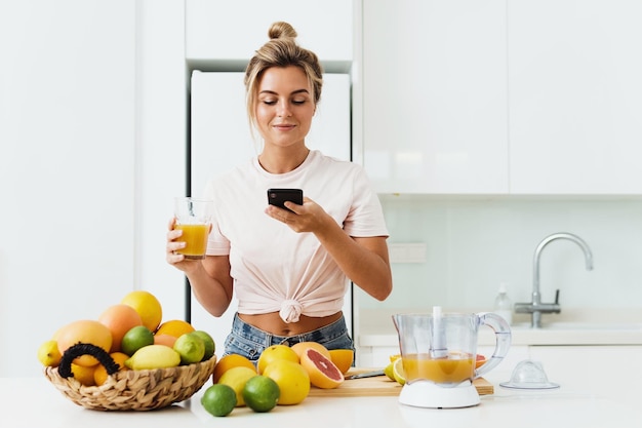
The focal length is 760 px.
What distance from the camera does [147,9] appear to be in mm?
2793

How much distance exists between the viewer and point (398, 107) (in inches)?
117

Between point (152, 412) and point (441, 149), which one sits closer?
point (152, 412)

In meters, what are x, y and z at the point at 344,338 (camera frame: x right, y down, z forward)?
(0.06, 0.32, 1.95)

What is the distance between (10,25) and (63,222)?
73cm

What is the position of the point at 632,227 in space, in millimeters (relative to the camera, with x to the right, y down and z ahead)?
(1402, 60, 3436)

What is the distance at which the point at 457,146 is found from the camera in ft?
9.76

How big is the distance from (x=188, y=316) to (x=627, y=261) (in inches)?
78.1

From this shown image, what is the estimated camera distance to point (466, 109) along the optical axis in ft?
9.83

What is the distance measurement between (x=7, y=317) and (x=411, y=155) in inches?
62.7

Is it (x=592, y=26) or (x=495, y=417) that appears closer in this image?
(x=495, y=417)

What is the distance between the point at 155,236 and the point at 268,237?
0.96 meters

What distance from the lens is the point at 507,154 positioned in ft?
9.83

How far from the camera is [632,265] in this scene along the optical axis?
343 cm

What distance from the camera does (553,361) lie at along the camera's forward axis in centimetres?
283

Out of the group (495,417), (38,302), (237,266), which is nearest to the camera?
(495,417)

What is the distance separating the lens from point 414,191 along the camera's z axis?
297cm

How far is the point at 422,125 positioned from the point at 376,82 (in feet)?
0.80

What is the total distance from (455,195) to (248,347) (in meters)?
1.45

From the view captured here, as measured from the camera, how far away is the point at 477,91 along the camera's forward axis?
3008 millimetres

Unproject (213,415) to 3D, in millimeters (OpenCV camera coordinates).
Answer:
(-167, 312, 1186)

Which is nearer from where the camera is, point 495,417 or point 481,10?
point 495,417

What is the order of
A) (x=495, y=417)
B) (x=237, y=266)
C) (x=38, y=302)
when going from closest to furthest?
(x=495, y=417)
(x=237, y=266)
(x=38, y=302)
